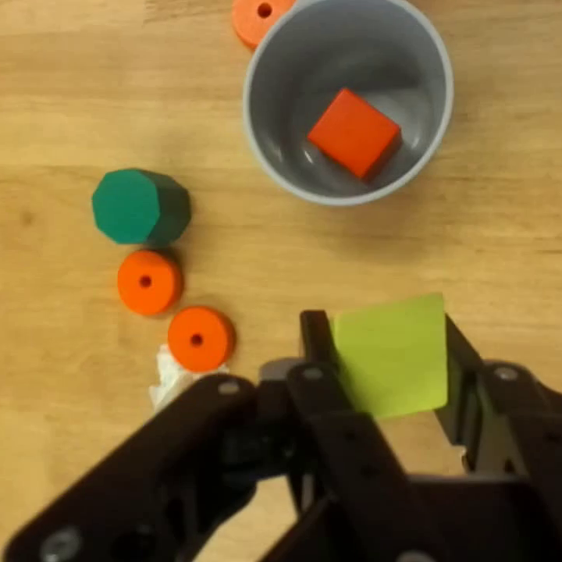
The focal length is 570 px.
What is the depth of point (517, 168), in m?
0.27
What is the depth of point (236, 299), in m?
0.31
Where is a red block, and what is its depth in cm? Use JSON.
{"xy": [353, 134], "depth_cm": 25.6}
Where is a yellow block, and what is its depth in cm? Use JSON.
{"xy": [396, 358], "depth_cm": 14.1}
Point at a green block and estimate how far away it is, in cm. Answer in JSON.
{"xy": [131, 207], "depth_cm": 28.4}
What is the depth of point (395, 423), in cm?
30.1
